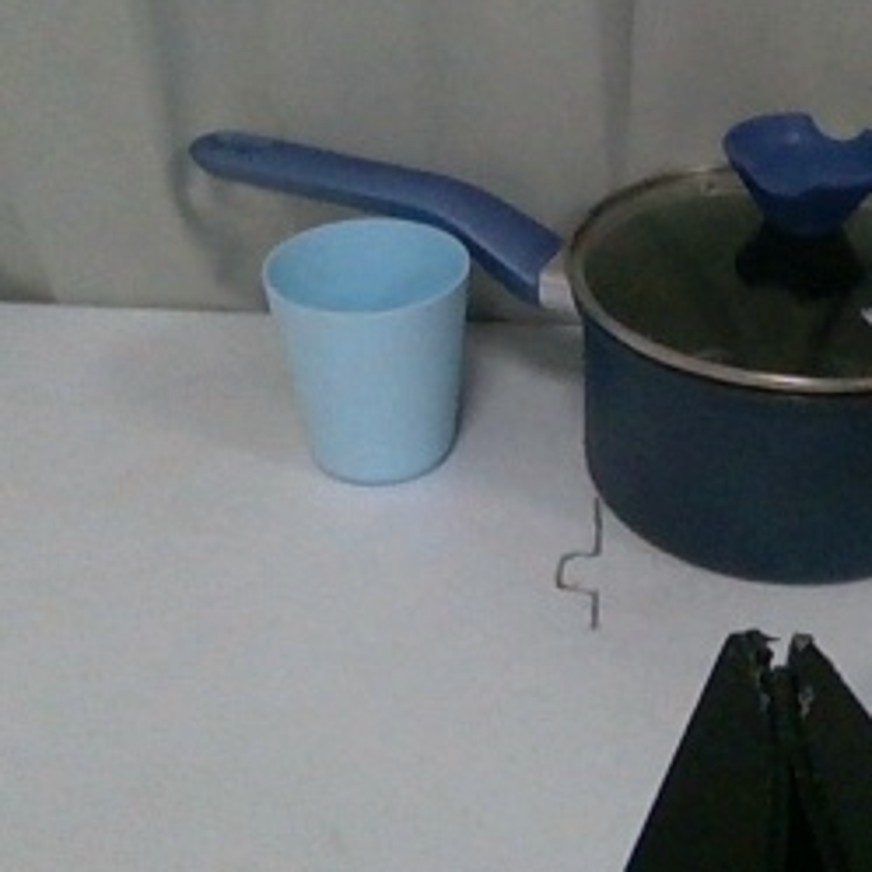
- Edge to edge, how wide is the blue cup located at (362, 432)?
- 6.4cm
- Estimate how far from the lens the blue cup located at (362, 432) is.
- 53.3cm
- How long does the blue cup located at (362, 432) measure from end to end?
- 10.4cm
